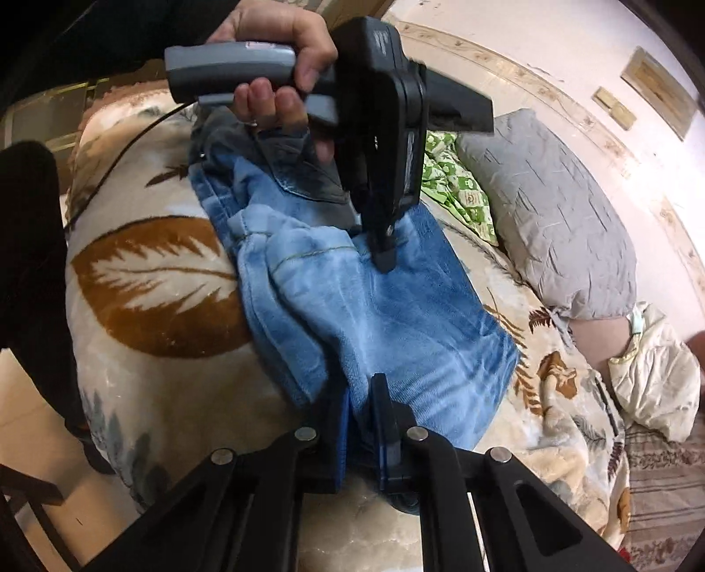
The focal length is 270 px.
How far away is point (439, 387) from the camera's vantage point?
131mm

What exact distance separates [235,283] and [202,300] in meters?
0.024

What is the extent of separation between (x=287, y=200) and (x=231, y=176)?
5.0 centimetres

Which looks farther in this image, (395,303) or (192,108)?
(192,108)

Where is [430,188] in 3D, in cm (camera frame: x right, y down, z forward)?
(15.1, -25.2, 50.7)

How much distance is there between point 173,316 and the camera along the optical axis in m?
0.120

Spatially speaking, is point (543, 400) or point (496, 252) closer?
point (543, 400)

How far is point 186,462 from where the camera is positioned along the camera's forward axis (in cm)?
8.5

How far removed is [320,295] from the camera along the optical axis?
0.443 ft

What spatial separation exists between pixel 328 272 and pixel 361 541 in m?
0.143

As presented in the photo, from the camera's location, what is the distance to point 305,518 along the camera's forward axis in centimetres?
9.3

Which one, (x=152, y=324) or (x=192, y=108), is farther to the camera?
(x=192, y=108)

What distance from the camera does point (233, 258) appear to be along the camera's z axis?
15.5 centimetres

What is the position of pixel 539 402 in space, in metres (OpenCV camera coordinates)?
(0.209, 0.106, 0.247)

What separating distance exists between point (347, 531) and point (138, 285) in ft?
0.561

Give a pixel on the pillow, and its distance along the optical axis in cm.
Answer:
[551, 211], 42.1 cm

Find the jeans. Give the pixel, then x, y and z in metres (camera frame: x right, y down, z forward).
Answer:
[379,308], at (0.015, -0.001, 0.177)

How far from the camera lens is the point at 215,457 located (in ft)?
0.203

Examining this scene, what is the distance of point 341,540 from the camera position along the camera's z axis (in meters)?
0.092
